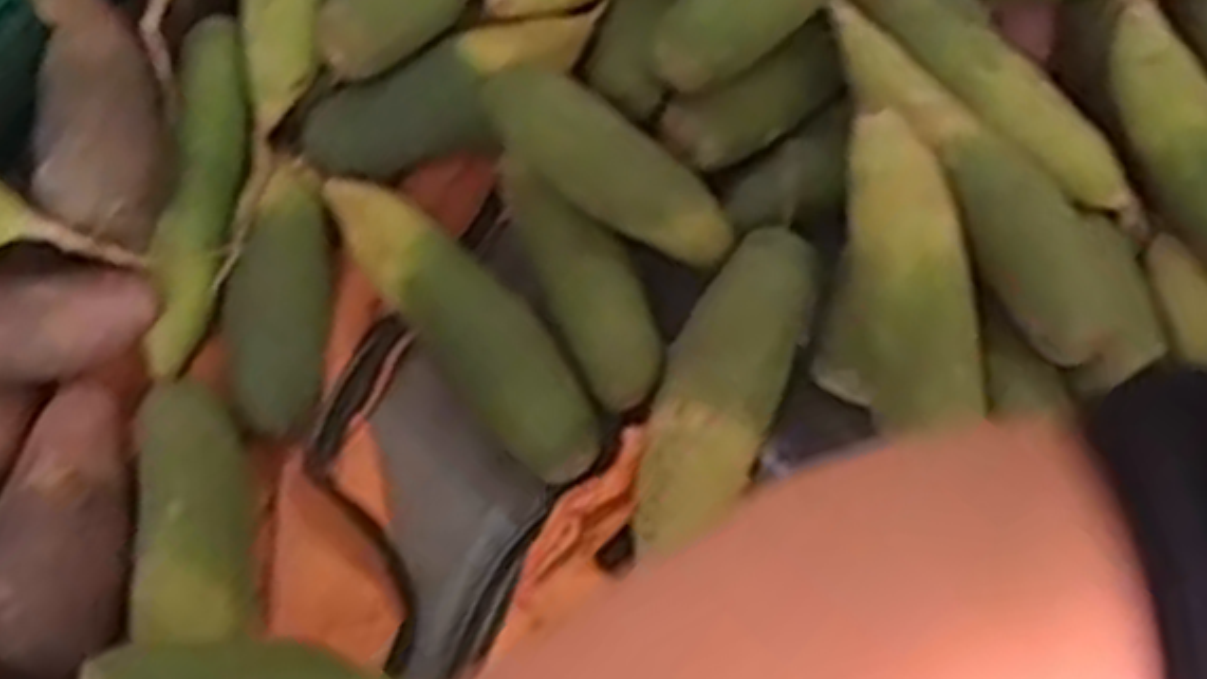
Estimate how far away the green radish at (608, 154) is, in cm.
79.4
